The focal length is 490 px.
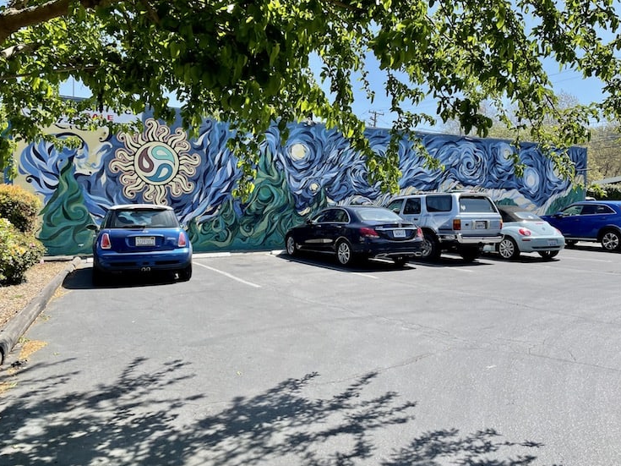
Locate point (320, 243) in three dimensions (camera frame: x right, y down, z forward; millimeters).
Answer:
(269, 290, 13078)

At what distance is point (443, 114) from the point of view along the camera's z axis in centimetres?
374

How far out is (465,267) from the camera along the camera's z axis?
12499mm

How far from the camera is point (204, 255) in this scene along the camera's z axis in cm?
1520

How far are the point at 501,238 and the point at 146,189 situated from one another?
10503 millimetres

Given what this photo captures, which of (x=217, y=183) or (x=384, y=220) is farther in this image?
(x=217, y=183)

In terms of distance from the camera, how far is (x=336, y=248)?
40.8 ft

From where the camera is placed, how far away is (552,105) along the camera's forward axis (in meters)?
4.23

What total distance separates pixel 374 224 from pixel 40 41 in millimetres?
7782

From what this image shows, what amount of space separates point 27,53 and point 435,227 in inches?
412

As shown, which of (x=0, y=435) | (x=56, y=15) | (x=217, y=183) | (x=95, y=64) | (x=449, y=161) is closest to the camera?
(x=0, y=435)

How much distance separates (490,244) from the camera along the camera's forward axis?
49.3 ft

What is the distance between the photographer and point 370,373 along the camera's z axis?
4711 mm

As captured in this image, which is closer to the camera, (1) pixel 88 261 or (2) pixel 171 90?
(2) pixel 171 90

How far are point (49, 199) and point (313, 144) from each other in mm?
8645

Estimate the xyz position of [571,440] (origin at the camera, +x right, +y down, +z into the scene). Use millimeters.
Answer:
(1772, 1404, 3366)

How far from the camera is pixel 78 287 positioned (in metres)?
9.29

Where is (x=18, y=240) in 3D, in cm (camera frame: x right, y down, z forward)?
(-556, 14, 931)

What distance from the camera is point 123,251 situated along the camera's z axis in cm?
917

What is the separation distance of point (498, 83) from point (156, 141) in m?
13.1

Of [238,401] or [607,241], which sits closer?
[238,401]

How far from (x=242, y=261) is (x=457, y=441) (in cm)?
1080

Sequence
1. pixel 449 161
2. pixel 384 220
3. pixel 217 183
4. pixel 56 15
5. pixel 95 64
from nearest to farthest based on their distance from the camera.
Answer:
pixel 56 15
pixel 95 64
pixel 384 220
pixel 217 183
pixel 449 161
